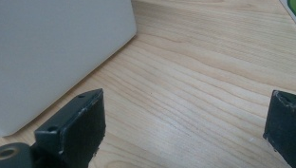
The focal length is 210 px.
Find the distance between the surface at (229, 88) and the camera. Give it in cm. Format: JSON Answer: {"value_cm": 15.5}
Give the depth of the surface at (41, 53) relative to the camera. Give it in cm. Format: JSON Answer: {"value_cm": 14.9}
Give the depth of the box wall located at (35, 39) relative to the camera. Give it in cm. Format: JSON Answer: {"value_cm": 14.2}
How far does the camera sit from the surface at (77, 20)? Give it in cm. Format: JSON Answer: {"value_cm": 16.1}
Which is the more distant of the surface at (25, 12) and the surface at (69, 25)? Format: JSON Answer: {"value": "surface at (69, 25)"}
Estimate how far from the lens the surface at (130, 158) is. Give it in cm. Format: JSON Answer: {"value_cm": 13.2}
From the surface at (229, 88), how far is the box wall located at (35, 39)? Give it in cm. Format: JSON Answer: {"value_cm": 14.1}
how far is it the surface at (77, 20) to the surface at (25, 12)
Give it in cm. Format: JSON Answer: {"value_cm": 3.6}
